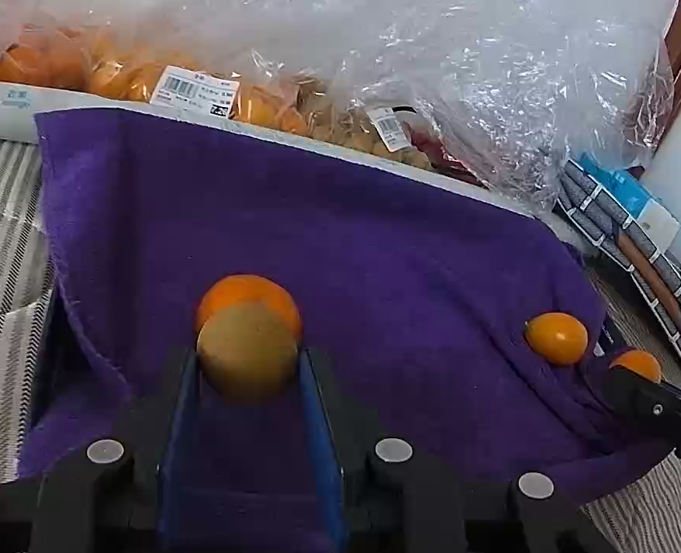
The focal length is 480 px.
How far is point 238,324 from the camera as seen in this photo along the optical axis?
0.118 m

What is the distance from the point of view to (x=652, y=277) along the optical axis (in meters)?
0.386

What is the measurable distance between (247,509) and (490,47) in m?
0.399

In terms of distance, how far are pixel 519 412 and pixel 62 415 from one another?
8.39 inches

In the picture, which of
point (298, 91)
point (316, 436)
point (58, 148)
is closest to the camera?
point (316, 436)

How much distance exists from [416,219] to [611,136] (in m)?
0.204

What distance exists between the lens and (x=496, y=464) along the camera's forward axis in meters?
0.202

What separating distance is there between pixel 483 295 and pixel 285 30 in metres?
0.251

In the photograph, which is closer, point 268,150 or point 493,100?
point 268,150

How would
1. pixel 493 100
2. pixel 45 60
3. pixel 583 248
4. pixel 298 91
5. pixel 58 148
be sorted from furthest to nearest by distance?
pixel 583 248 → pixel 493 100 → pixel 298 91 → pixel 45 60 → pixel 58 148

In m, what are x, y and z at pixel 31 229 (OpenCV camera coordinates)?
(-0.144, -0.020, 0.189)

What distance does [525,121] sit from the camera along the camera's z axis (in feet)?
1.243

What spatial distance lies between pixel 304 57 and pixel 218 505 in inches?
13.39

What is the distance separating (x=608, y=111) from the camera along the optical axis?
33.6 cm

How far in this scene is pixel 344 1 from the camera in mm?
352

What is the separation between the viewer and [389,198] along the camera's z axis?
0.302 metres

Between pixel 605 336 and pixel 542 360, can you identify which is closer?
pixel 542 360

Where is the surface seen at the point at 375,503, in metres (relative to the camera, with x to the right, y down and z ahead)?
(0.007, 0.039, 0.076)

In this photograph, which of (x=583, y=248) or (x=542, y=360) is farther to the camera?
(x=583, y=248)

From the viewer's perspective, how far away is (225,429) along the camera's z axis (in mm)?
160

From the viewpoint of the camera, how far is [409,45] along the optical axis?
0.372 metres

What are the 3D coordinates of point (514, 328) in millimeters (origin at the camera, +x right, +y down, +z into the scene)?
(107, 32, 277)

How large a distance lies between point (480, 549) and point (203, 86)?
318mm
